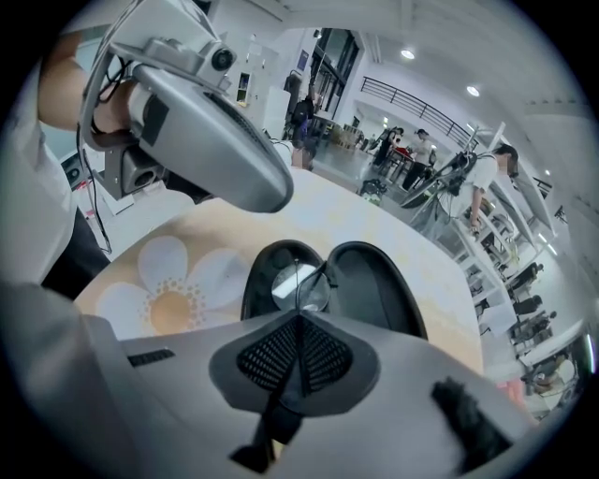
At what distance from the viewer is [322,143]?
3.717 metres

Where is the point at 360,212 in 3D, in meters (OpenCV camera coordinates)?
(0.129, -0.060, 0.292)

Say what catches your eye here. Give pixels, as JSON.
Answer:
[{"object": "glasses", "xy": [300, 286]}]

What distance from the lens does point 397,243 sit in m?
0.251

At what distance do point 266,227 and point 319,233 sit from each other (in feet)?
0.259

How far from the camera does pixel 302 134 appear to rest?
2.701 m

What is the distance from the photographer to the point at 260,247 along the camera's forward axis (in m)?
0.166

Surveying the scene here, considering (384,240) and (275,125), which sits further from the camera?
(275,125)

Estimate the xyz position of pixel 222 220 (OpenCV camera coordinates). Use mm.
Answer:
(-110, -28, 179)

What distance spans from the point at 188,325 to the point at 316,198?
0.279m

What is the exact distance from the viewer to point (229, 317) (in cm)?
10.7

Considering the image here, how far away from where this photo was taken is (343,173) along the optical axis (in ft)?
7.781

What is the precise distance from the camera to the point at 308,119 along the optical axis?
8.431 ft

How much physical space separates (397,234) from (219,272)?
1.085 feet

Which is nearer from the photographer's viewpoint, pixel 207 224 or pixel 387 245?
pixel 207 224

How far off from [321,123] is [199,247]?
4213 millimetres

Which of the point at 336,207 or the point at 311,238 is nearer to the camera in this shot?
the point at 311,238

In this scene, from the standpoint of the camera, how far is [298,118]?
2.380 m
